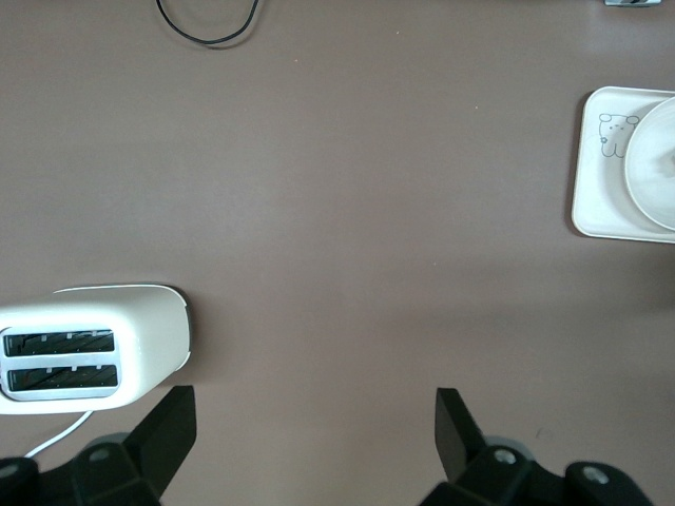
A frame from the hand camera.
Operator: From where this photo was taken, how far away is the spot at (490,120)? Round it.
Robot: approximately 0.61 meters
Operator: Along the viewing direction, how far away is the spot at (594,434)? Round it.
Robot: approximately 0.63 meters
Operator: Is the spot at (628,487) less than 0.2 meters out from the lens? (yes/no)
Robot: yes
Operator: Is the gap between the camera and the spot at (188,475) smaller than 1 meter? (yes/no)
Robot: yes
